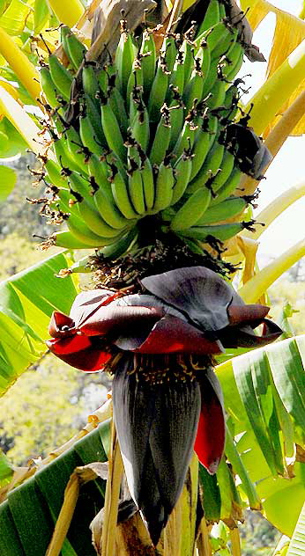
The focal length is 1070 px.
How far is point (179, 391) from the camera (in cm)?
144.5
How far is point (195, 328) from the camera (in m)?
1.36
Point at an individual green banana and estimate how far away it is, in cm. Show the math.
Position in the image: (147, 61)
Opposite edges: (147, 30), (147, 98)
Size in pixels = 98 - 30 = 68 px
Real size: about 10.0 cm
Depth = focal length * real size / size in pixels = 1070 * 10.0 / 68 = 157.4 cm
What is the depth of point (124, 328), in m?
1.40
